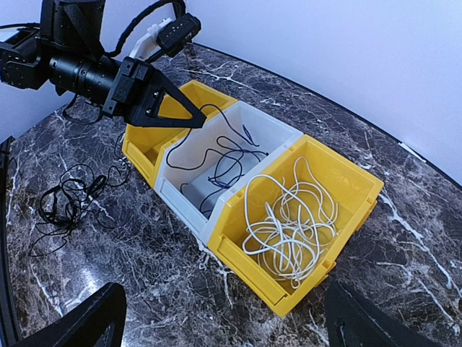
Prompt: With sorted(objs, key=lambda o: o.x), would the yellow bin near <350, 184> appear before or after a detection at the image's centre column?
Response: after

Prompt: Would pulling the yellow bin near <350, 184> to the right bring it closer to the centre of the photo?
Response: no

